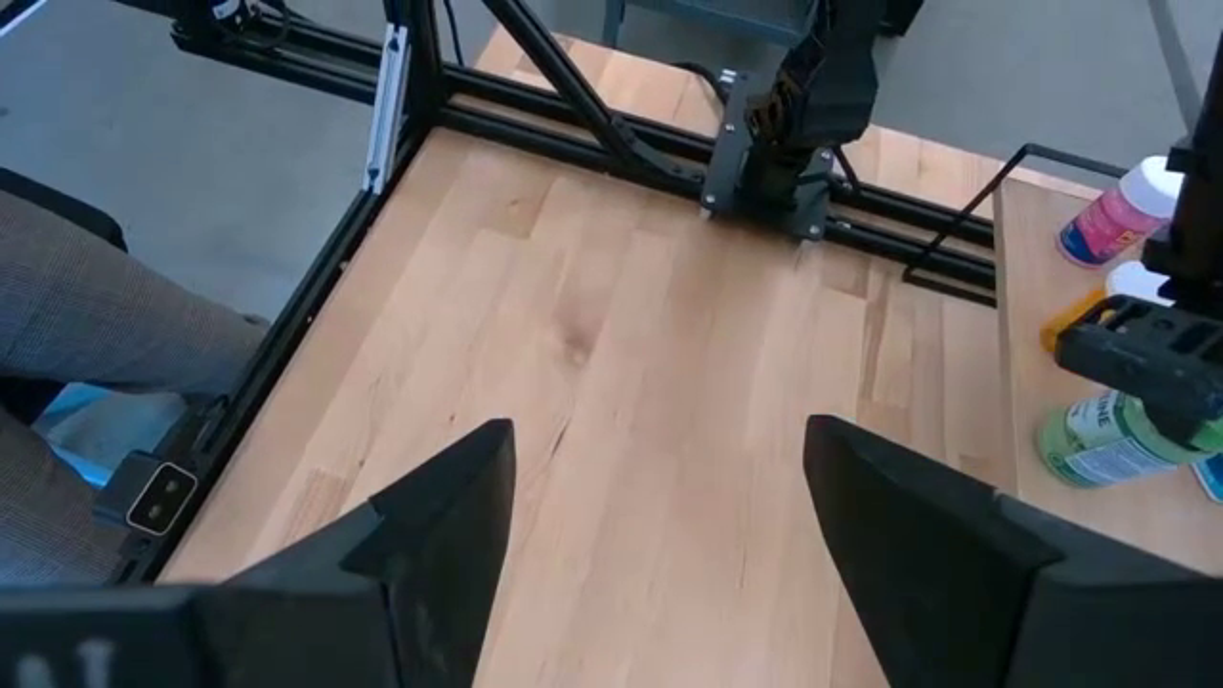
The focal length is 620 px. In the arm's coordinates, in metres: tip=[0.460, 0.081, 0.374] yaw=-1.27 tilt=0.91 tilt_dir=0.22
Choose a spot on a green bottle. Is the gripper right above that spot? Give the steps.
Green bottle: at (1101, 446)
Spot straight below the gripper: (567, 650)
Offset right in the image ≈ 0.284 m
Offset up in the image ≈ 0.087 m
Image right, in the arm's axes = (cos(yaw), sin(yaw)) = (cos(-1.27), sin(-1.27)) = (0.296, -0.955)
Image up, in the arm's axes = (-sin(yaw), cos(yaw)) = (0.955, 0.296)
Move = offset right * image right + offset up * image up = 0.284 * (0.296, -0.955) + 0.087 * (0.955, 0.296) = (0.167, -0.245) m
Goal = tip + move = (0.460, 0.081) + (0.167, -0.245) = (0.627, -0.164) m
Distance to move = sqrt(0.167^2 + (-0.245)^2) = 0.297 m
Lined up (within 0.02 m)? 0.297 >= 0.02, so no
